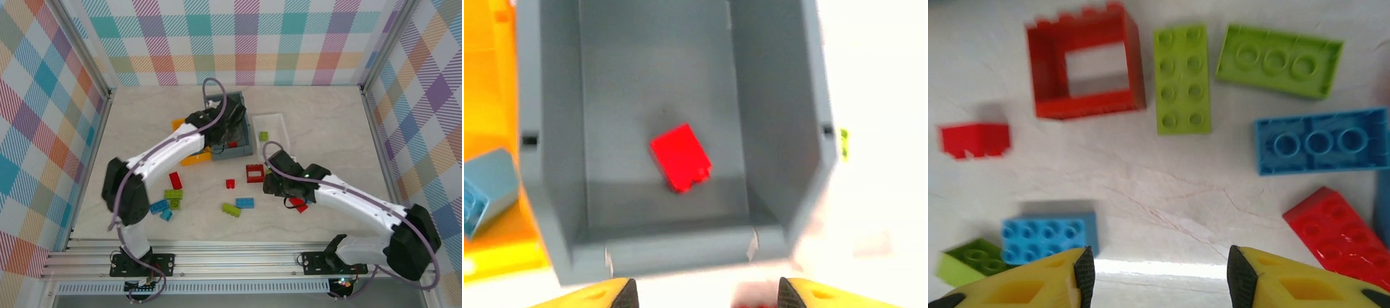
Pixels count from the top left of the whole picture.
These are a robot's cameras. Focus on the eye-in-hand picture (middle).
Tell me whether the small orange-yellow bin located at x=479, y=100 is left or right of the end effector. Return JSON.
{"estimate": "left"}

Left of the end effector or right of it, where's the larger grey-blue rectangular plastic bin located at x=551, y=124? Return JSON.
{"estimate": "left"}

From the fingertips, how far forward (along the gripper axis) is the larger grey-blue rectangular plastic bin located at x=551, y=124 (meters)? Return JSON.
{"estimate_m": 0.082}

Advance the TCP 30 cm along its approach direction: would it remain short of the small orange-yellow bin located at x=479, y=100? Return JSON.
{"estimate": false}

